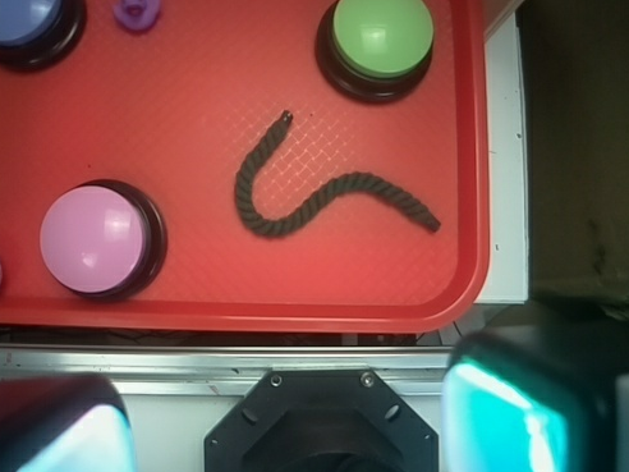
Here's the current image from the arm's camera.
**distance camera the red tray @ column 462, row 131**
Approx. 324 mm.

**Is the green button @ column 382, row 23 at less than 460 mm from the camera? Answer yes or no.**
Yes.

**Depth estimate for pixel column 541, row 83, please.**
Approx. 337 mm.

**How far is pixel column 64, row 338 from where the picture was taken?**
Approx. 290 mm.

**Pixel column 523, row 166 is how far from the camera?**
Approx. 332 mm.

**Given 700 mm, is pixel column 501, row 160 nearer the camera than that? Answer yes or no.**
Yes.

